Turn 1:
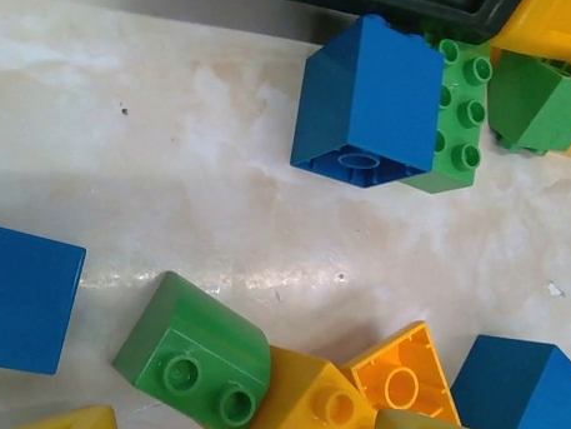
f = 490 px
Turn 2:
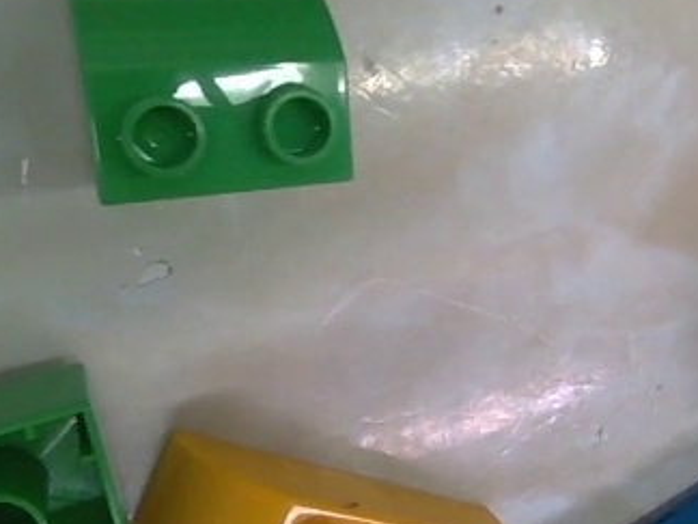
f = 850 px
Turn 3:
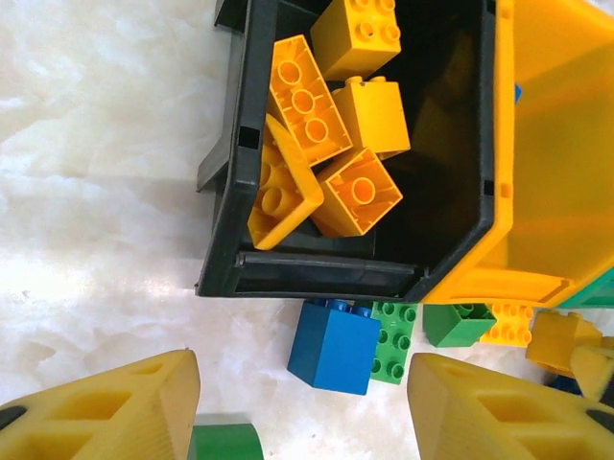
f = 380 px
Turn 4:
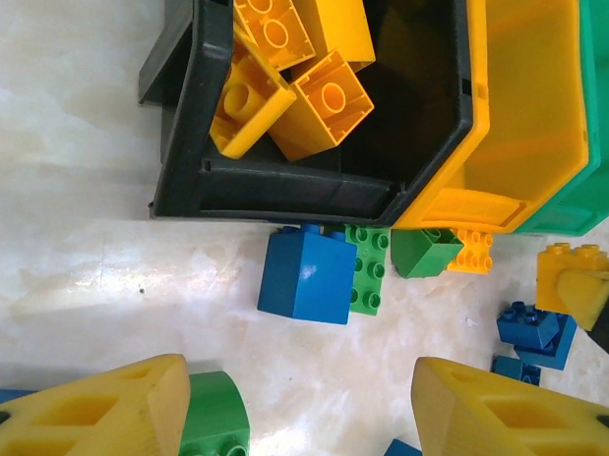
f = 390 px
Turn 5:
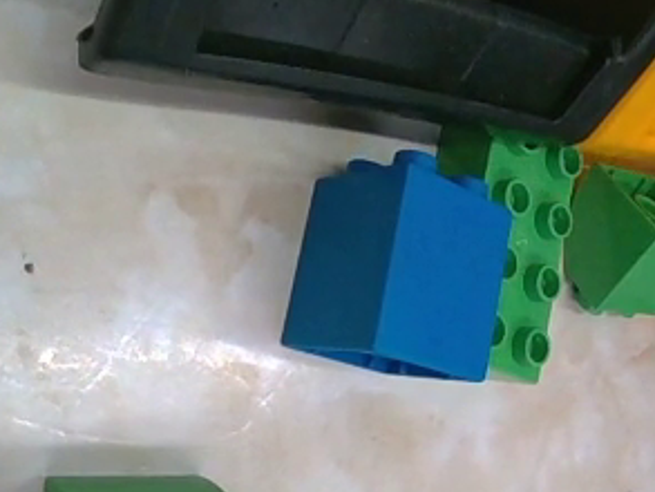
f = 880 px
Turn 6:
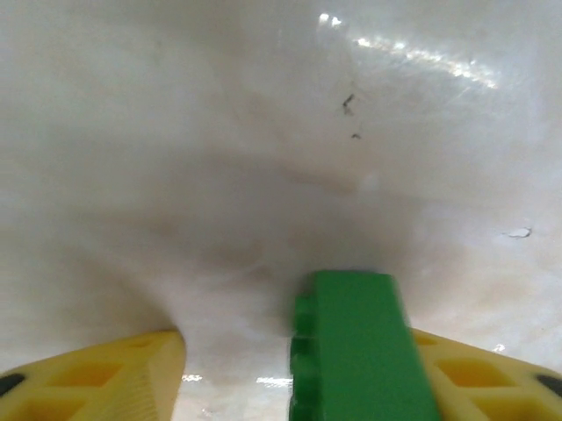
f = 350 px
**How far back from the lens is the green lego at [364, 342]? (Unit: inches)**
2.5

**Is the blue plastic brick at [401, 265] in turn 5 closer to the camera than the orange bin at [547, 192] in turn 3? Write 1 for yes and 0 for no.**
1

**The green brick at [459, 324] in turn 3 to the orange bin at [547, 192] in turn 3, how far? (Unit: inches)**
4.7

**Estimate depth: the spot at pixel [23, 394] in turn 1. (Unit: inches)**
4.7

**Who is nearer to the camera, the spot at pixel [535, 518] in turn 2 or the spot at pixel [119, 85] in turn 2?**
spot at pixel [119, 85] in turn 2

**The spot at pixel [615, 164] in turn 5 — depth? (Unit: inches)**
9.4

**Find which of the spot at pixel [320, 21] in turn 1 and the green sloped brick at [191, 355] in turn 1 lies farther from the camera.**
spot at pixel [320, 21] in turn 1

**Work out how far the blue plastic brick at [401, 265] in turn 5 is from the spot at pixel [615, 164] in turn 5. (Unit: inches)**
3.8

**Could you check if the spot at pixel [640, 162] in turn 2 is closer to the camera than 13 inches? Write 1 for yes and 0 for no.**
1

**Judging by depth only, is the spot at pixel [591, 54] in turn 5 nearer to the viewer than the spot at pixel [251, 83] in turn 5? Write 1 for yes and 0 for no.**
0

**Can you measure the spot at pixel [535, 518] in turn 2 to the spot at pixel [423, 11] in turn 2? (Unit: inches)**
3.9

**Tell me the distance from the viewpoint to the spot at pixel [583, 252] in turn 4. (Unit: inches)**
9.8

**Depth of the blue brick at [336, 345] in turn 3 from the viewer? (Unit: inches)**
7.3

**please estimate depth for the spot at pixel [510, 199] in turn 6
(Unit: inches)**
3.0

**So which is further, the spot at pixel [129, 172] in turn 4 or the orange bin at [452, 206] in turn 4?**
orange bin at [452, 206] in turn 4

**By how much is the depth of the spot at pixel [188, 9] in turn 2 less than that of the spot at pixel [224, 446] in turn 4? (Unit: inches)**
1.4

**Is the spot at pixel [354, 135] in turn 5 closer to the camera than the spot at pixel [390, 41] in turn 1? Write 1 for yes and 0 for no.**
0

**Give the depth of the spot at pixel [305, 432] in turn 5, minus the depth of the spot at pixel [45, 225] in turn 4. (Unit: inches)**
2.0

